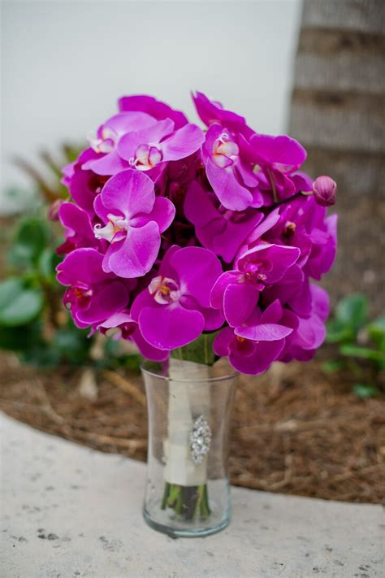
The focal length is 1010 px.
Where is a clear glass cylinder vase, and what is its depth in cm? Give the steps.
Location: (188, 447)
Edge pixels: (187, 535), (188, 361)
Size in pixels = √((188 - 187)² + (535 - 361)²) = 174 px
Actual size ≈ 18.3 cm
Depth = focal length × actual size / size in pixels = 1010 × 18.3 / 174 = 106.2 cm
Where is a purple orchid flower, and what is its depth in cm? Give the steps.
Location: (131, 223)
Edge pixels: (130, 277), (131, 169)
Size in pixels = √((131 - 130)² + (277 - 169)²) = 108 px
Actual size ≈ 9.9 cm
Depth = focal length × actual size / size in pixels = 1010 × 9.9 / 108 = 92.6 cm
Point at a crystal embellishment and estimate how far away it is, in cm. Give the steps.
Location: (200, 440)
Edge pixels: (196, 465), (202, 415)
Size in pixels = √((202 - 196)² + (465 - 415)²) = 50 px
Actual size ≈ 5.2 cm
Depth = focal length × actual size / size in pixels = 1010 × 5.2 / 50 = 105.0 cm
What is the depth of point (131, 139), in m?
0.96
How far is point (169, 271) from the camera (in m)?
0.94
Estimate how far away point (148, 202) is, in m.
0.92
